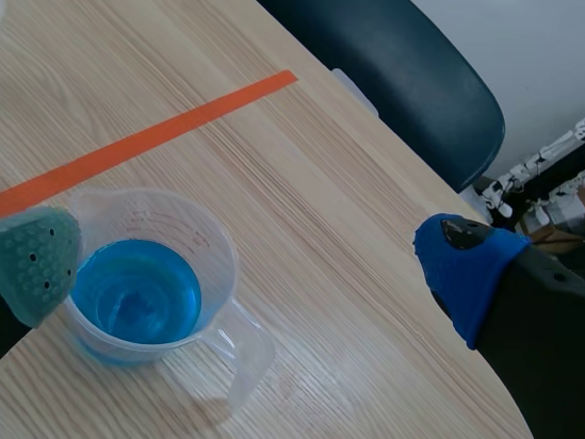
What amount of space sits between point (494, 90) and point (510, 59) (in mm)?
114

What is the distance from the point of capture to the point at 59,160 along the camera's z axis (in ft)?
1.034

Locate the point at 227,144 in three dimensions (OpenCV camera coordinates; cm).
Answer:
(-6.2, -7.2, 39.9)

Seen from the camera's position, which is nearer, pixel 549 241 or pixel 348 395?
pixel 348 395

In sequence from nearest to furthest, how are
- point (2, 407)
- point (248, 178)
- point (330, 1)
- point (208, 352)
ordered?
point (2, 407)
point (208, 352)
point (248, 178)
point (330, 1)

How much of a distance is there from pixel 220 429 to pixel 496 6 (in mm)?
1277

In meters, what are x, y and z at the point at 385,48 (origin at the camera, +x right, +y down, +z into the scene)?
(0.132, -0.243, 0.590)

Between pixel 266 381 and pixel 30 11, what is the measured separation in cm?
39.0

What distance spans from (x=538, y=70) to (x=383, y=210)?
117.1cm

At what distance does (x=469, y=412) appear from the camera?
14.28 inches

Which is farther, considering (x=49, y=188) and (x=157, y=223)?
(x=49, y=188)

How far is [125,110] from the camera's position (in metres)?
0.366

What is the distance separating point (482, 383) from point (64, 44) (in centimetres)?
49.6

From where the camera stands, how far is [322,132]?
469mm

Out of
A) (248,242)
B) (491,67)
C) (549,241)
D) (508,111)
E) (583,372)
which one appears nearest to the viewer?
(583,372)

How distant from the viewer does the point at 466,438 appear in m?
0.348

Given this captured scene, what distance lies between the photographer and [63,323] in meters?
0.261

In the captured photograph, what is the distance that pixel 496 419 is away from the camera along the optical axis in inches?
14.63

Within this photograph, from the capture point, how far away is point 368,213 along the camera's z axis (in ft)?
1.425

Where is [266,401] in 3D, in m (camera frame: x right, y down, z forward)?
(-0.018, 0.128, 0.293)

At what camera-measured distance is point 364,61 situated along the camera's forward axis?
0.605 metres

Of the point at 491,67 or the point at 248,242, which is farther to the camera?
the point at 491,67

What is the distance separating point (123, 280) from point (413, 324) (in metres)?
0.256
